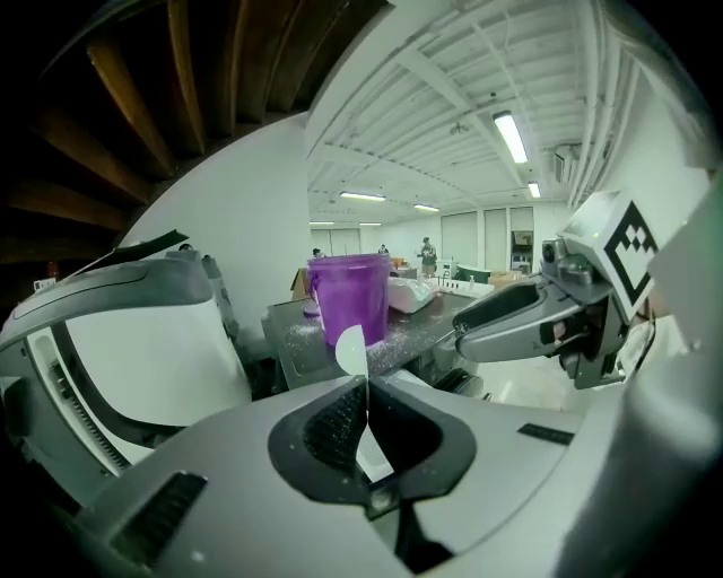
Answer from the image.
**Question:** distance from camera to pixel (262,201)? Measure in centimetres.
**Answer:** About 122.9 cm

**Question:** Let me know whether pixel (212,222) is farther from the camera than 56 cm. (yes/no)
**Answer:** Yes

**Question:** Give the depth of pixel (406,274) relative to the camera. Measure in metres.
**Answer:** About 4.338 m

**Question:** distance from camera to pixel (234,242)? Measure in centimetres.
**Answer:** About 115.7 cm

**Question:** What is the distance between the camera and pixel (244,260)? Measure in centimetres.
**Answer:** About 123.5 cm

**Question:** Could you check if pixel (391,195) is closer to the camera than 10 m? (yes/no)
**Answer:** Yes

